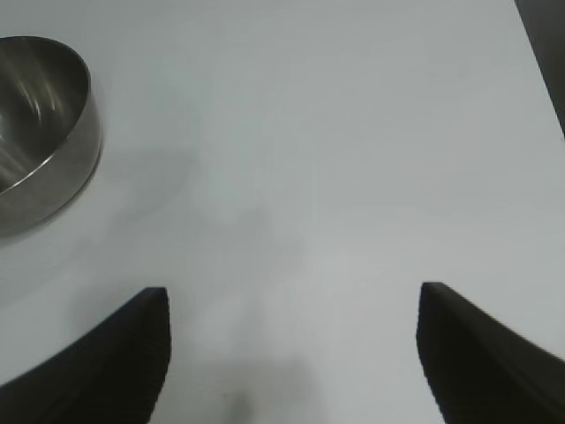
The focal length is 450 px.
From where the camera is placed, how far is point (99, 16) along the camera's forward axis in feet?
1.892

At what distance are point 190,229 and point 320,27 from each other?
0.299 meters

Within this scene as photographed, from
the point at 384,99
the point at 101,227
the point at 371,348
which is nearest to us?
the point at 371,348

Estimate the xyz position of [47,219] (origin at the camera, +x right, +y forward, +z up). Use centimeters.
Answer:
(-21.1, 40.4, -1.5)

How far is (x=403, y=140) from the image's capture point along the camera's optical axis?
17.33 inches

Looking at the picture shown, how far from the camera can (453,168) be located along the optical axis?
420 millimetres

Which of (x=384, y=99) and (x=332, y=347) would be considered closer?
(x=332, y=347)

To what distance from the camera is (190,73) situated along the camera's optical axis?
510 mm

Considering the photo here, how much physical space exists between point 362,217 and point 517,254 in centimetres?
12.7

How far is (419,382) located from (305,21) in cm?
41.9

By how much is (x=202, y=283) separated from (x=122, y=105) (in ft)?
0.771

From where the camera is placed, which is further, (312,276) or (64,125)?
(64,125)

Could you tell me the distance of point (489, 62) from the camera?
1.609ft

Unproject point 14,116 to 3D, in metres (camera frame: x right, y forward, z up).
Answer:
(-0.271, 0.457, 0.086)

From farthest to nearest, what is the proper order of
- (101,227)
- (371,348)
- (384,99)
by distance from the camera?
(384,99)
(101,227)
(371,348)

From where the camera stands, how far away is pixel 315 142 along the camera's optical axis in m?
0.446

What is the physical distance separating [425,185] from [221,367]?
0.768 ft

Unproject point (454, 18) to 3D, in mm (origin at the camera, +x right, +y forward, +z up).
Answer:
(196, 532, 215)

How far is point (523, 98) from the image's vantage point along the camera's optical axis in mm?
463

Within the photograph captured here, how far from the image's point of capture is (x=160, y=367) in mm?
113

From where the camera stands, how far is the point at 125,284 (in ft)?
1.197

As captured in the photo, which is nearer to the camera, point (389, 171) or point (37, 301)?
point (37, 301)

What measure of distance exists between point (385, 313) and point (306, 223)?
10.0cm
